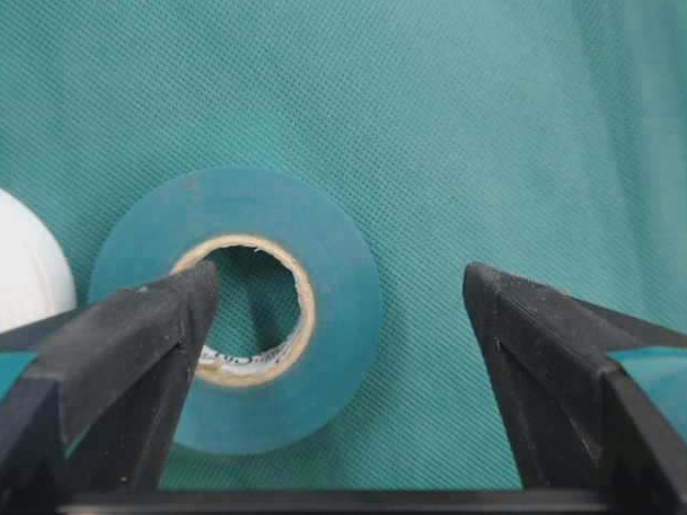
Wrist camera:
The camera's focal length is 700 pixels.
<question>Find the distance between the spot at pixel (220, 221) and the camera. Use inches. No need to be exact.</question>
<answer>roughly 7 inches</answer>
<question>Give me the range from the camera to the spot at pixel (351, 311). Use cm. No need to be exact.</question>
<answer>roughly 17 centimetres</answer>
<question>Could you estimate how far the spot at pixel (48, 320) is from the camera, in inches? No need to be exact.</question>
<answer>roughly 4 inches</answer>
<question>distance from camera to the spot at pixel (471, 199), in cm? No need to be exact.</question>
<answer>roughly 19 centimetres</answer>
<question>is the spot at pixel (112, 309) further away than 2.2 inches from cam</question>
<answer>yes</answer>
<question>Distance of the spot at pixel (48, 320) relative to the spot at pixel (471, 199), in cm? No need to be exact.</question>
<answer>roughly 12 centimetres</answer>
